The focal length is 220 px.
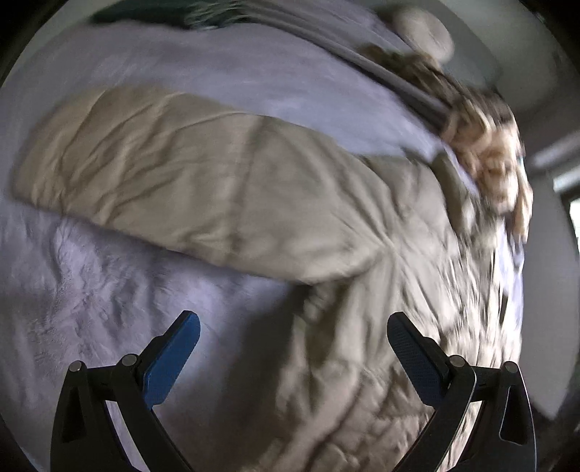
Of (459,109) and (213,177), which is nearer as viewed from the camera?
(213,177)

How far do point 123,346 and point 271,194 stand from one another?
17.4 cm

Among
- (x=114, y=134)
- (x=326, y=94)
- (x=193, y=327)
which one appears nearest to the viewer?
(x=193, y=327)

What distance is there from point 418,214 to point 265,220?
204mm

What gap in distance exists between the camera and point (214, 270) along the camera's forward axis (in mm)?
172

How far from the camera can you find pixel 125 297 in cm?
13.7

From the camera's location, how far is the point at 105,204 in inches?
5.02

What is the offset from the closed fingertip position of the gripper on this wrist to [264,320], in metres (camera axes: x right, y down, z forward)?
(-0.022, 0.027, 0.047)

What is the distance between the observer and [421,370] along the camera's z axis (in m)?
0.066

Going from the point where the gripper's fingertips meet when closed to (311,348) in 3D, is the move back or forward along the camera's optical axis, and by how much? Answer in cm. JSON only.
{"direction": "forward", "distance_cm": 3.5}

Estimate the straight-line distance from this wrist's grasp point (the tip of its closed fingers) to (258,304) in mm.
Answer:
58

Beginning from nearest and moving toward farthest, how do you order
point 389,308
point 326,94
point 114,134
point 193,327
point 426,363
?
point 426,363, point 193,327, point 114,134, point 389,308, point 326,94

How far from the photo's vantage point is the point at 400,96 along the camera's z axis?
17.01 inches

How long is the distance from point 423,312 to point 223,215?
235mm

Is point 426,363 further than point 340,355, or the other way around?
point 340,355

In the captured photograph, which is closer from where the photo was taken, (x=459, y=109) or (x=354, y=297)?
(x=354, y=297)

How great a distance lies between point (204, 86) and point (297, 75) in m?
0.159

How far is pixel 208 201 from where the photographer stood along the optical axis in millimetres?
158

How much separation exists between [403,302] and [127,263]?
0.261 metres

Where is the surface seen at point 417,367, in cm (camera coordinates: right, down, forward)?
(5.1, 4.9, 7.0)

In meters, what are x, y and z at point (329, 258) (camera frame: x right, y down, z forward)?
(0.032, 0.010, 0.184)

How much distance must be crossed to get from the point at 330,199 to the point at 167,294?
0.162 metres

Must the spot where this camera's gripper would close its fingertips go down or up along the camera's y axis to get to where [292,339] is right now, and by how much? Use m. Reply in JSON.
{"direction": "down", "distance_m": 0.038}

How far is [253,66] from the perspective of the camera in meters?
0.251

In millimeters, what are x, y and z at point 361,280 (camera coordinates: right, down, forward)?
(65, 31, 196)

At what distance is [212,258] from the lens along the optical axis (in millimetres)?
153

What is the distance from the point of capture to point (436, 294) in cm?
24.3
